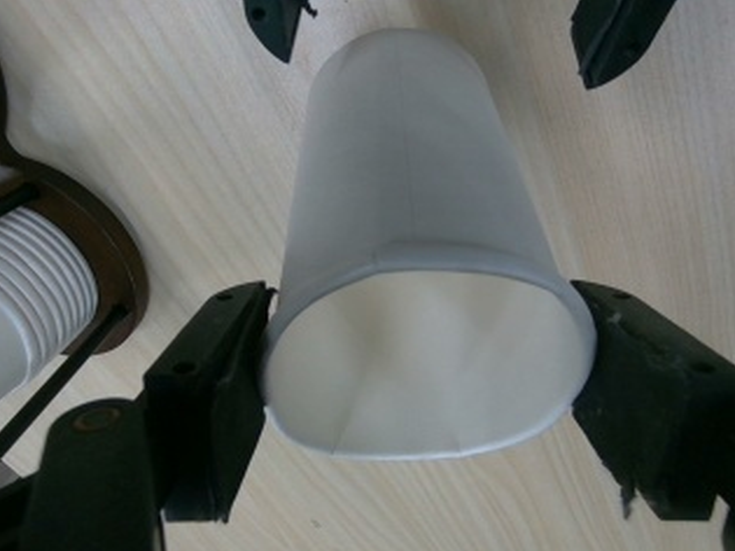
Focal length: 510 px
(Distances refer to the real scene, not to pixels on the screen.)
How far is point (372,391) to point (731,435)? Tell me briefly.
It comes to 0.058 metres.
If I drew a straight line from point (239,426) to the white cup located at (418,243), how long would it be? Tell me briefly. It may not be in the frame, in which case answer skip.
roughly 0.038 metres
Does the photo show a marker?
No.
